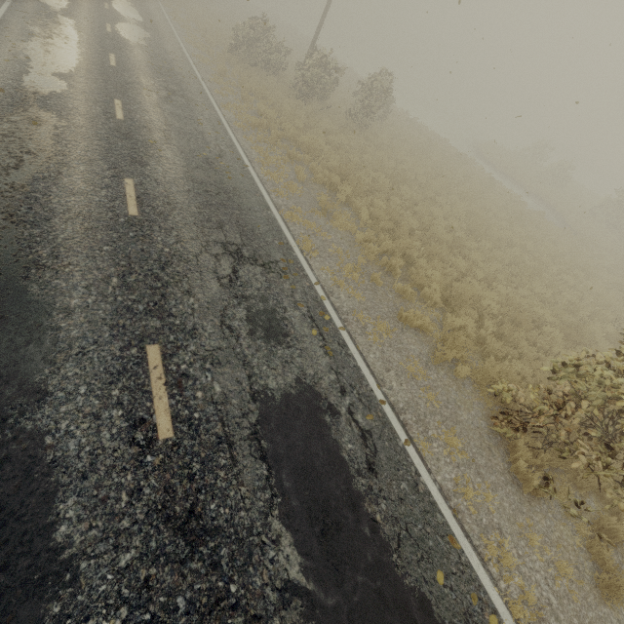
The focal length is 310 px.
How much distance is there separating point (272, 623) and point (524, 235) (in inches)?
682

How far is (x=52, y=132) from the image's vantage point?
782 cm

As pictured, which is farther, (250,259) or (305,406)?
(250,259)

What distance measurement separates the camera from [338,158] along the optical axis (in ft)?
46.1

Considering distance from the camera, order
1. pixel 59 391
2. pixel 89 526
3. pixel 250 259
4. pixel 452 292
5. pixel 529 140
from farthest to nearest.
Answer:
pixel 529 140
pixel 452 292
pixel 250 259
pixel 59 391
pixel 89 526

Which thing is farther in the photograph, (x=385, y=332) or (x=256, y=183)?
(x=256, y=183)

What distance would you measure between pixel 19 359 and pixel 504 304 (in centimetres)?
1185

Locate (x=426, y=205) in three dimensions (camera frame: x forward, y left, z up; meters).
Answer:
(13.74, -5.05, 4.70)

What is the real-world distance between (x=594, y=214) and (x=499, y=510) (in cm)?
2938

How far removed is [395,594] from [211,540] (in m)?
2.34

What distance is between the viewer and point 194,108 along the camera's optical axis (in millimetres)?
12109

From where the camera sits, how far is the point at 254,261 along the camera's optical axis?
281 inches

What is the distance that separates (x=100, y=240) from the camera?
595 cm

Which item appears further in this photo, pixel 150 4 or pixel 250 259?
pixel 150 4

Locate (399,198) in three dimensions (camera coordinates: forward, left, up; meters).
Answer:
(13.19, -3.69, 4.80)

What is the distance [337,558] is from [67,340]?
4680 millimetres

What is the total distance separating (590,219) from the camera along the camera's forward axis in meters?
23.8

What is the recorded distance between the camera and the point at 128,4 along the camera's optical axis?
1998 cm

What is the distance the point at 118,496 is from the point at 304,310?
4.29 m

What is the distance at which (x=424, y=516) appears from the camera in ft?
15.1

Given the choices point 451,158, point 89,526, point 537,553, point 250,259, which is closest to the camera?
point 89,526
